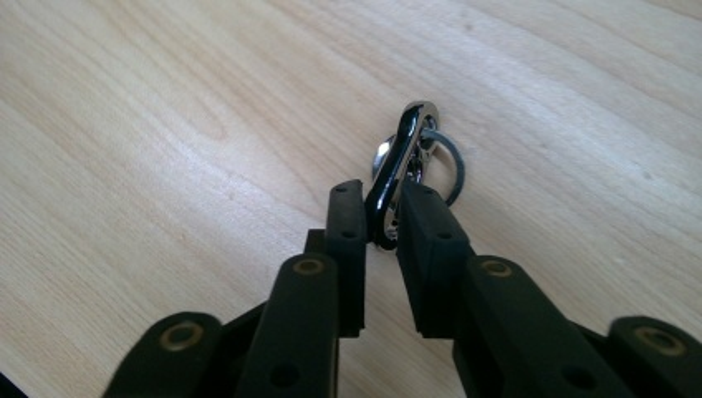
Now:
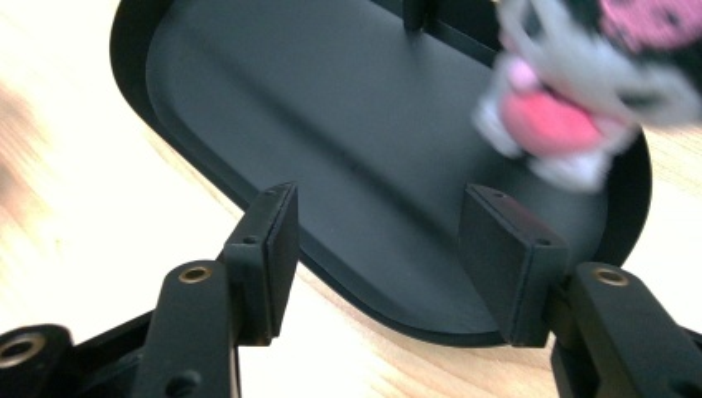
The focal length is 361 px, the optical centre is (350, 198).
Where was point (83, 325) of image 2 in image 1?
out of view
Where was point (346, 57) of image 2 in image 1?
out of view
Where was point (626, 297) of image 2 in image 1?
on the gripper
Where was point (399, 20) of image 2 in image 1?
out of view
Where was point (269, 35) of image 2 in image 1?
out of view
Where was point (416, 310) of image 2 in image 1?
out of view
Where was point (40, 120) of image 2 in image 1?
out of view
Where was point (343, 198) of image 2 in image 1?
out of view
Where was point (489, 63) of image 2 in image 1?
out of view
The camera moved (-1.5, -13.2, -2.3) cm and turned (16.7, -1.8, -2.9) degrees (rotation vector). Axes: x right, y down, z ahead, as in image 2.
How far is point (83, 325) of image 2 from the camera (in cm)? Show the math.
Same point in image 1: out of view, so can't triangulate
Estimated depth: about 19.7 cm
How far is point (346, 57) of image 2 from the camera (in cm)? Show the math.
Same point in image 1: out of view, so can't triangulate
Estimated depth: about 21.1 cm
